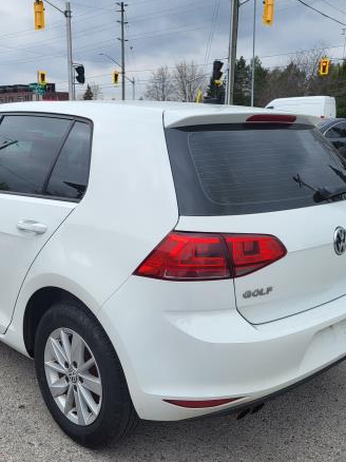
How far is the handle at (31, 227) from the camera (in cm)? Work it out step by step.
Opposite edges: (16, 223), (46, 230)
Physical size ≈ 13.0 cm
Size in the image = sqrt((46 - 16)^2 + (230 - 223)^2) = 31 px
Focal length ≈ 510 px
Distance from the camera = focal length * physical size / size in the image = 510 * 13.0 / 31 = 213.9 cm
